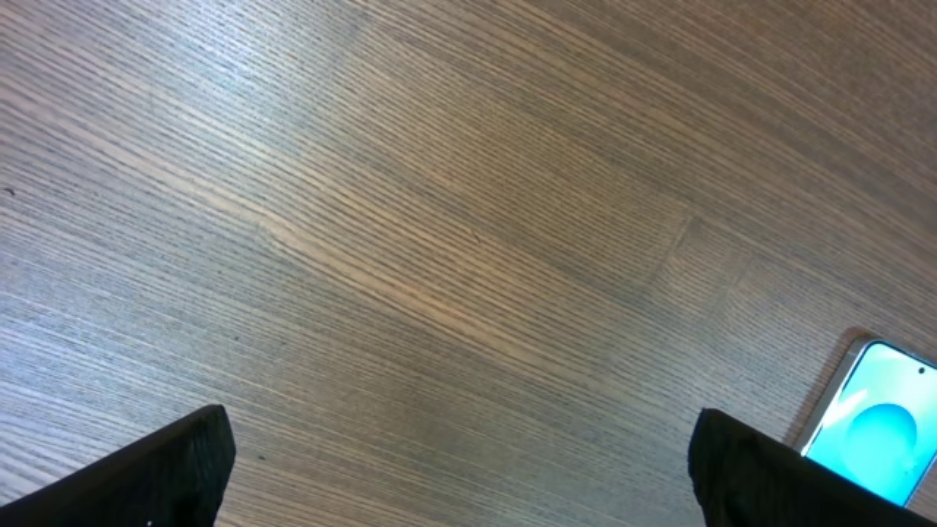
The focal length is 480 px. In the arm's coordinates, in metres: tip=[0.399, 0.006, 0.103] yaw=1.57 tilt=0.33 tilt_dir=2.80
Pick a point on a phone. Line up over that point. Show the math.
Phone: at (867, 438)
Where the gripper would land: (437, 304)
Gap right in the picture ≈ 0.218 m
Gap up in the picture ≈ -0.073 m
Picture right, in the arm's axes = (cos(yaw), sin(yaw)) = (cos(1.57), sin(1.57)) = (0.001, 1.000)
Picture up, in the arm's axes = (-sin(yaw), cos(yaw)) = (-1.000, 0.001)
Move = gap right × picture right + gap up × picture up = 0.218 × (0.001, 1.000) + (-0.073) × (-1.000, 0.001) = (0.073, 0.218) m
New position = tip + move = (0.399, 0.006) + (0.073, 0.218) = (0.472, 0.224) m
Length of the move = √(0.073² + 0.218²) = 0.230 m
Lined up already (within 0.02 m)? 0.230 ≥ 0.02, so no
